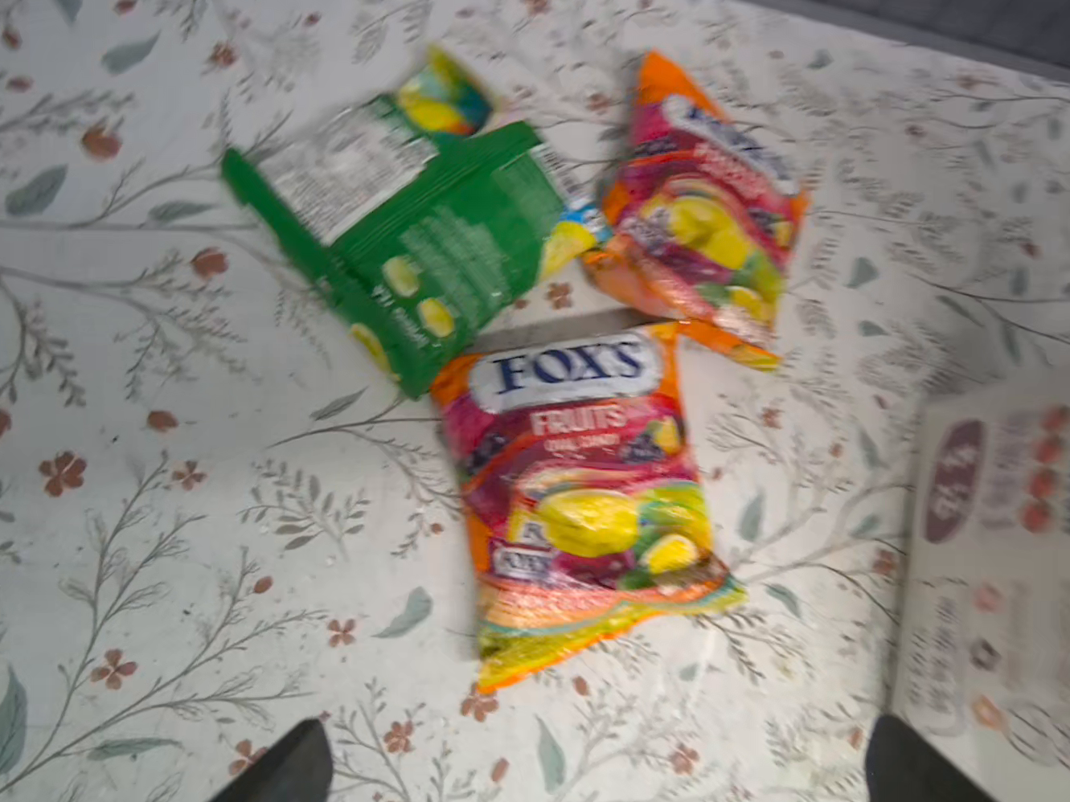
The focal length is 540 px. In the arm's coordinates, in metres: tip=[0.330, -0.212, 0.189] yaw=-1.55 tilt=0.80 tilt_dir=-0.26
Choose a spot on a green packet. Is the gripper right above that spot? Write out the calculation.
Green packet: pixel (409, 242)
Spot straight below the gripper: (495, 674)
Gap right in the image ~ -0.051 m
Gap up in the image ~ 0.182 m
Image right, in the arm's axes = (cos(yaw), sin(yaw)) = (cos(-1.55), sin(-1.55)) = (0.021, -1.000)
Image up, in the arm's axes = (-sin(yaw), cos(yaw)) = (1.000, 0.021)
Move = gap right * image right + gap up * image up = -0.051 * (0.021, -1.000) + 0.182 * (1.000, 0.021) = (0.181, 0.055) m
Target = tip + move = (0.330, -0.212) + (0.181, 0.055) = (0.511, -0.157) m
Length of the move = sqrt(0.181**2 + 0.055**2) = 0.189 m
Lined up (within 0.02 m)? 0.189 >= 0.02, so no
